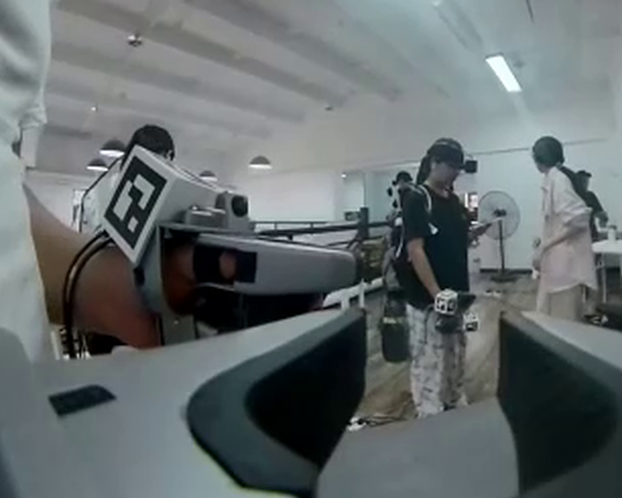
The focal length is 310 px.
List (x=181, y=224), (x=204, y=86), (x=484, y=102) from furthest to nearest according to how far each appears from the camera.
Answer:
(x=204, y=86) > (x=484, y=102) > (x=181, y=224)

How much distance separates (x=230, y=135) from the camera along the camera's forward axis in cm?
686.4

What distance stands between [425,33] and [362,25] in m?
0.880

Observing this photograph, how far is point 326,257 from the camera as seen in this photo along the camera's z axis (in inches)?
7.98

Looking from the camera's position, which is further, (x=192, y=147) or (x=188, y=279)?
(x=192, y=147)

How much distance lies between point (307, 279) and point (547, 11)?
3659 millimetres

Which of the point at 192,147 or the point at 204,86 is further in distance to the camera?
the point at 192,147

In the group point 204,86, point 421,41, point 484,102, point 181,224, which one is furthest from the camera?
point 204,86

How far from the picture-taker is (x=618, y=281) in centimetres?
255.8

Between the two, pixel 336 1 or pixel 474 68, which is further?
pixel 474 68

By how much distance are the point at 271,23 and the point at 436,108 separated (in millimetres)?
3336

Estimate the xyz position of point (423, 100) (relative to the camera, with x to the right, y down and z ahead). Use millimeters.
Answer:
(2030, -2807, 5094)

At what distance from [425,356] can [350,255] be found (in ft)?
4.748

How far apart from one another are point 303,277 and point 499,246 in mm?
5339

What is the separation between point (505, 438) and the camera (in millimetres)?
487

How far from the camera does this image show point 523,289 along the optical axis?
3679mm

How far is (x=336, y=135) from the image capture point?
6.006 m

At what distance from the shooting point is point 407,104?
17.301ft

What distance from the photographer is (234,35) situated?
4039mm

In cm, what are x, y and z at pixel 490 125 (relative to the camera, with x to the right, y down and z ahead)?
(301.4, -207.5, 432.2)

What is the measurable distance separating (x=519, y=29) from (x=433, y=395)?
3.677m

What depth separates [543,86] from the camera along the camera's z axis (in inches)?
136.60

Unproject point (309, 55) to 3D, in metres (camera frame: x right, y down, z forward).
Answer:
(-0.189, -2.871, 4.191)
